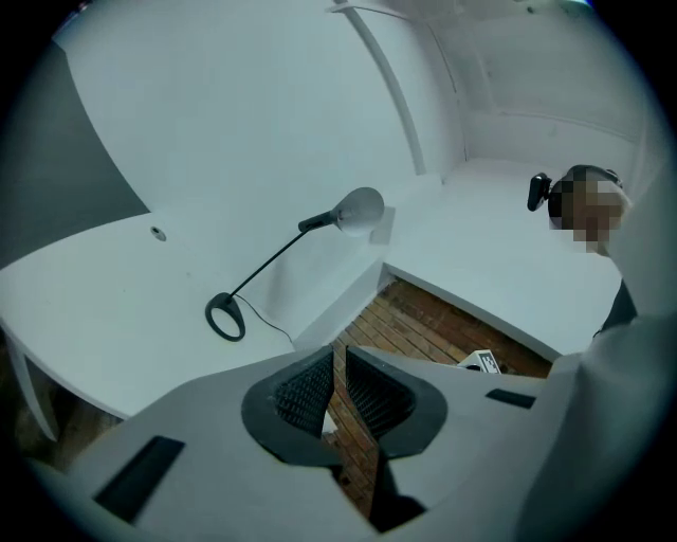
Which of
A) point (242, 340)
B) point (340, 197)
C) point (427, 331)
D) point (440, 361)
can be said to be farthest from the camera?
point (340, 197)

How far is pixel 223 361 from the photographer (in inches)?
10.99

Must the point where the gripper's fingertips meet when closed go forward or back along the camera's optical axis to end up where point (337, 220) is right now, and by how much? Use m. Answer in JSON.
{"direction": "forward", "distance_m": 0.351}

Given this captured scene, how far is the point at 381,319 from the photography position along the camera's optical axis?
76.6cm

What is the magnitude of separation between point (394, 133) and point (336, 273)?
887mm

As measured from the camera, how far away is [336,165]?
654 millimetres

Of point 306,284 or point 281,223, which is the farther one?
point 306,284

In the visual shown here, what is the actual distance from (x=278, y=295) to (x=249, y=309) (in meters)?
0.16

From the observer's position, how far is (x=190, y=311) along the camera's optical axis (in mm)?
293

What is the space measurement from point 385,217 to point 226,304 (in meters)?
0.81

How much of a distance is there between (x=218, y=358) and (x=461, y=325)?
0.83 meters

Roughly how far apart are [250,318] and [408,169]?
120.2 cm

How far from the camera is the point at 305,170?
595 millimetres

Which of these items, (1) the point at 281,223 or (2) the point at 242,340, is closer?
(2) the point at 242,340

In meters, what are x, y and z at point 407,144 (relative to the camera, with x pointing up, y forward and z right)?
(0.797, 0.812, 0.461)

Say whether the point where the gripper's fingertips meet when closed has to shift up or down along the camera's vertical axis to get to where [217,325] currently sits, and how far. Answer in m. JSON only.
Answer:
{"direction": "down", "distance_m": 0.093}

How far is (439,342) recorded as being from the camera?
56.1 cm

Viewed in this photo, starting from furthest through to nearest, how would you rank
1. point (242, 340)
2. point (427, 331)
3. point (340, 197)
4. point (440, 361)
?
1. point (340, 197)
2. point (427, 331)
3. point (440, 361)
4. point (242, 340)

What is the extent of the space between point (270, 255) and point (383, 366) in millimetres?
658

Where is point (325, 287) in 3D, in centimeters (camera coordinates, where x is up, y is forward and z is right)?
(-9.2, 83.2, -5.2)

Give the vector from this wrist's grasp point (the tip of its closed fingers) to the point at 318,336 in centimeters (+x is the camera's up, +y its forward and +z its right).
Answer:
(-27.8, 65.3, -8.9)

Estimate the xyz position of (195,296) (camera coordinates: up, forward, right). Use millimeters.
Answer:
(-72, 342, -371)

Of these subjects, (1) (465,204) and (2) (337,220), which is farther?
(1) (465,204)

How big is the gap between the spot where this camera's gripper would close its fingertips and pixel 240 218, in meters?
0.61

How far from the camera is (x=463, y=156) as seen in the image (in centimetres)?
109.6

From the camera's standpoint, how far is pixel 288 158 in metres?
0.54

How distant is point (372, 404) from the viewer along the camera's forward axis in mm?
76
